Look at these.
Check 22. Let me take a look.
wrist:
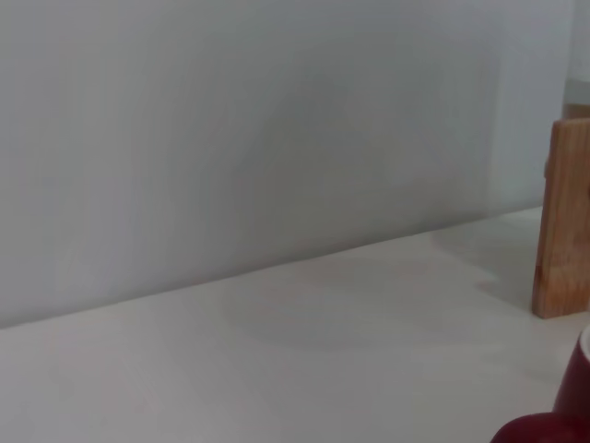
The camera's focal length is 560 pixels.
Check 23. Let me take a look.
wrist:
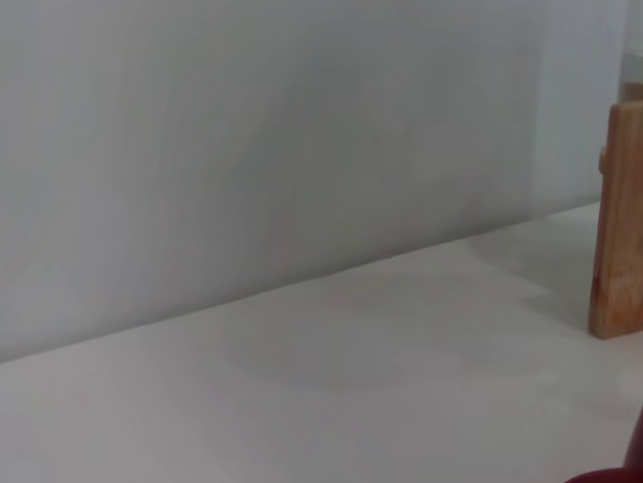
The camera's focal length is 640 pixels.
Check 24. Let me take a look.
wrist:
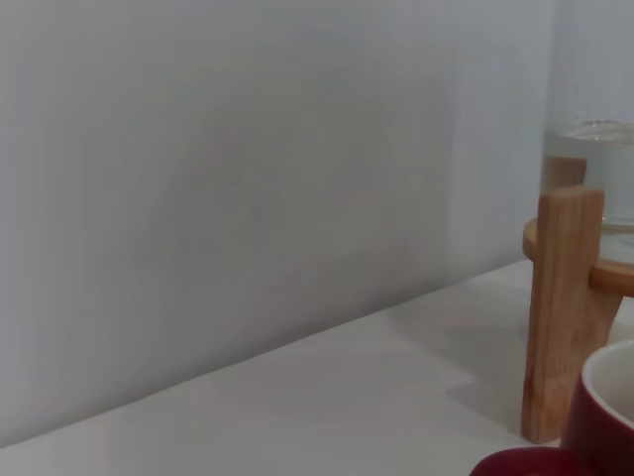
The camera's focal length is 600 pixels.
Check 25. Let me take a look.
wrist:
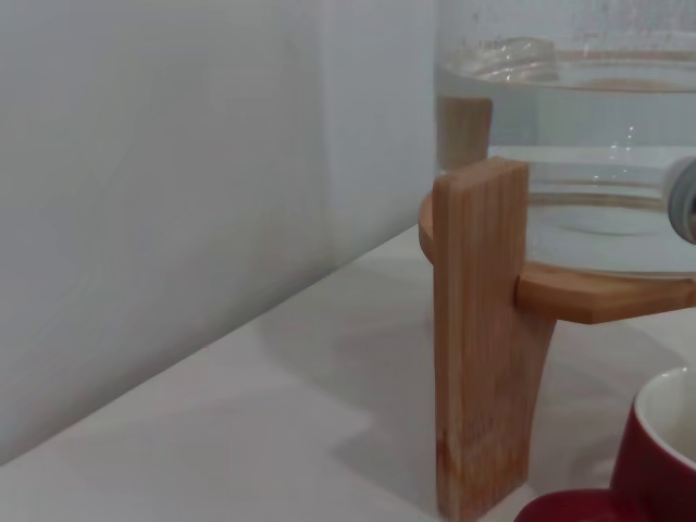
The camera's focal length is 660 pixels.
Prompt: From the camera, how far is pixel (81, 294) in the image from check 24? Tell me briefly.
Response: 14.0in or so.

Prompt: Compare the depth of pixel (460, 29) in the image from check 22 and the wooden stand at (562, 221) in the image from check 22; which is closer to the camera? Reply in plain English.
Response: Closer: the wooden stand at (562, 221) in the image from check 22

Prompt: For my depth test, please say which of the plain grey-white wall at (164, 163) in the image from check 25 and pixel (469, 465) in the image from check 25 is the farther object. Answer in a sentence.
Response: The plain grey-white wall at (164, 163) in the image from check 25, it's more distant.

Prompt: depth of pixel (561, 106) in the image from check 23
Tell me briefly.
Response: 23.9in.

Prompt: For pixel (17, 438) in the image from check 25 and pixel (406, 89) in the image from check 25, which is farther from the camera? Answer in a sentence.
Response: Pixel (406, 89) in the image from check 25 is the farther one.

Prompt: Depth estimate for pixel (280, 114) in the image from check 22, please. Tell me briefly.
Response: 18.6in.

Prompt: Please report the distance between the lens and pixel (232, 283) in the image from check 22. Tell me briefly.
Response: 18.8in from the camera.

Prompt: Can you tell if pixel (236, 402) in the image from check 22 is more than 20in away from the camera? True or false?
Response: False

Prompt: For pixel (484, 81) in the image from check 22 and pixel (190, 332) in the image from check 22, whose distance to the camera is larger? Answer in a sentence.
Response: Pixel (484, 81) in the image from check 22 is further.

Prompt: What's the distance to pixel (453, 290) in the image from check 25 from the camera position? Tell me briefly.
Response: Somewhere near 8.6in.

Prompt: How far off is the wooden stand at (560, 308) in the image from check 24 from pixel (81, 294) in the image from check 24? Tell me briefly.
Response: Approximately 10.5in.

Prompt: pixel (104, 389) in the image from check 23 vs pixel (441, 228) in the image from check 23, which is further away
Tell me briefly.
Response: Pixel (441, 228) in the image from check 23, by depth.

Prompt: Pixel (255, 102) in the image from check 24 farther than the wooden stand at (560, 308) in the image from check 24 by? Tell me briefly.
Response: Around 2.9in, I think.

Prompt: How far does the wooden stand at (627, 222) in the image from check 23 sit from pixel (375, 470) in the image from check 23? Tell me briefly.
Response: Close to 8.2in.

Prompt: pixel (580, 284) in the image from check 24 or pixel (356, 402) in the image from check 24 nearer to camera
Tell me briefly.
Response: Should be pixel (580, 284) in the image from check 24.

